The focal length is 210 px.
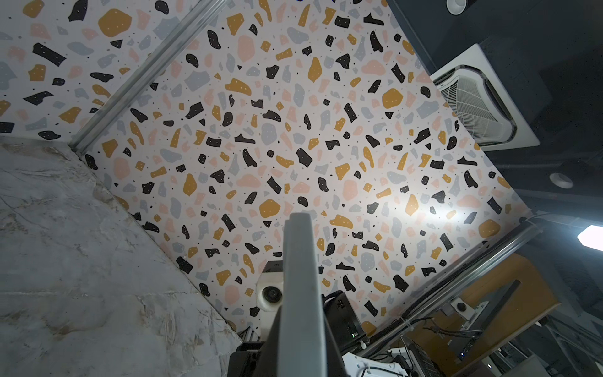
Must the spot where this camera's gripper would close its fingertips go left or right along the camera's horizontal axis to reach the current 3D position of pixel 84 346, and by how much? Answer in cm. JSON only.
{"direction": "left", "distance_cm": 35.0}

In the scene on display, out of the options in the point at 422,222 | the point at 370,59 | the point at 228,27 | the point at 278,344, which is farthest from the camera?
the point at 422,222

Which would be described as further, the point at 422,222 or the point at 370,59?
the point at 422,222

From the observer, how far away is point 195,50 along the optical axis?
60.1cm

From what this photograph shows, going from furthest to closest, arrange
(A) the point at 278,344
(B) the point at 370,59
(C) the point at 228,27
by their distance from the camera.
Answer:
(B) the point at 370,59 → (C) the point at 228,27 → (A) the point at 278,344

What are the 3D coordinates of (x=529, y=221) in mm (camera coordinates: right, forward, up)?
(702, 639, -64)

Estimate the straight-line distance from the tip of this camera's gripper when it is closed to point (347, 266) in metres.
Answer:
0.651

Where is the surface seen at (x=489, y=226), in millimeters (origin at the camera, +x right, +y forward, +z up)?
(620, 681, -83)

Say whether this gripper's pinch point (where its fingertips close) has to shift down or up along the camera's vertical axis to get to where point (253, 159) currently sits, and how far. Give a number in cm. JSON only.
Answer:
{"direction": "up", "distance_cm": 16.4}

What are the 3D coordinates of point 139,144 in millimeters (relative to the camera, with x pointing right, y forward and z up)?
(-474, 635, 154)

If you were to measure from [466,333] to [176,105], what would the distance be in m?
0.960

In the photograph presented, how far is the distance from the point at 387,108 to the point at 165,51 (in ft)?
2.151

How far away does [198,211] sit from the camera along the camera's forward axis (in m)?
0.668

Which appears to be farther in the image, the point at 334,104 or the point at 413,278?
the point at 413,278

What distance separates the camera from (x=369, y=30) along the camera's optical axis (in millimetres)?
622

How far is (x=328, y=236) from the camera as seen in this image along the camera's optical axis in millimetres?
694

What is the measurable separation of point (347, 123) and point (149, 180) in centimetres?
63.4

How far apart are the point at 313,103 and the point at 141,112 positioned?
50.9 centimetres

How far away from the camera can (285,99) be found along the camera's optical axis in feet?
2.097

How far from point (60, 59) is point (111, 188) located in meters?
0.331

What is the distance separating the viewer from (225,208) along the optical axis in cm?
67.1

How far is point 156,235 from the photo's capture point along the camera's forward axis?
67.0 cm

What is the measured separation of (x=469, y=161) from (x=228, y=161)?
76.5 cm

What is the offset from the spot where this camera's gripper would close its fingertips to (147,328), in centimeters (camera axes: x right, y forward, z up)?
(-31.3, 34.8, -20.2)

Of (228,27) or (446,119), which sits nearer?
(228,27)

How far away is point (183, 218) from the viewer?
669 mm

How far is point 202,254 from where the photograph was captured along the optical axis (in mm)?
683
